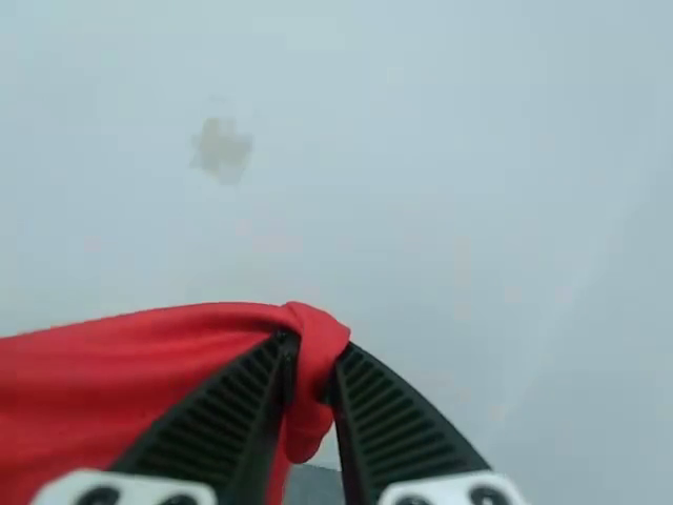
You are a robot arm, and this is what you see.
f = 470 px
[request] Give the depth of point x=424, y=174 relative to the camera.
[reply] Depth: 577 mm.
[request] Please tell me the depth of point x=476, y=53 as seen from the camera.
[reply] About 533 mm from the camera.
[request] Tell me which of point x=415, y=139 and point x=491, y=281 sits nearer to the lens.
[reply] The closer one is point x=415, y=139.
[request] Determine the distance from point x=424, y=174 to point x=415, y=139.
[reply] Estimated: 44 mm.
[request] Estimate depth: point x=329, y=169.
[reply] Roughly 560 mm from the viewpoint.
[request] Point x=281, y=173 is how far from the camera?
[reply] 554 mm, roughly.
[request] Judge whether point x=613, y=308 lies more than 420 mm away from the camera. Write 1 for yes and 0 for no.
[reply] 1
